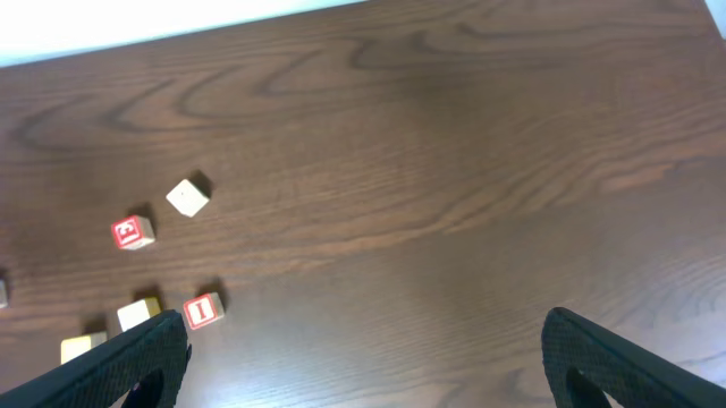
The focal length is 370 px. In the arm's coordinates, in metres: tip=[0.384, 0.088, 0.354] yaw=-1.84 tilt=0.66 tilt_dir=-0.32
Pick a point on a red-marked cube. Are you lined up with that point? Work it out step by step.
Red-marked cube: at (132, 230)
Going straight down, the gripper lands at: (349, 298)
Offset right in the picture ≈ -0.251 m
Offset up in the picture ≈ 0.075 m
Picture right, in the arm's axes = (cos(yaw), sin(yaw)) = (cos(-1.84), sin(-1.84)) = (-0.266, -0.964)
Picture up, in the arm's axes = (-sin(yaw), cos(yaw)) = (0.964, -0.266)
Move = offset right × picture right + offset up × picture up = -0.251 × (-0.266, -0.964) + 0.075 × (0.964, -0.266) = (0.139, 0.222) m
New position = tip + move = (0.384, 0.088) + (0.139, 0.222) = (0.523, 0.310) m
Length of the move = √(0.139² + 0.222²) = 0.262 m
Lined up (within 0.02 m)? 0.262 ≥ 0.02, so no
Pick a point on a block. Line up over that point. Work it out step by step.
Block: at (127, 312)
Going straight down, the gripper lands at: (349, 298)
Offset right in the picture ≈ -0.246 m
Offset up in the picture ≈ -0.016 m
Picture right, in the arm's axes = (cos(yaw), sin(yaw)) = (cos(-1.84), sin(-1.84)) = (-0.266, -0.964)
Picture up, in the arm's axes = (-sin(yaw), cos(yaw)) = (0.964, -0.266)
Move = offset right × picture right + offset up × picture up = -0.246 × (-0.266, -0.964) + (-0.016) × (0.964, -0.266) = (0.050, 0.241) m
New position = tip + move = (0.384, 0.088) + (0.050, 0.241) = (0.434, 0.329) m
Length of the move = √(0.050² + 0.241²) = 0.246 m
Lined up to begin with (within 0.02 m)? 0.246 ≥ 0.02, so no
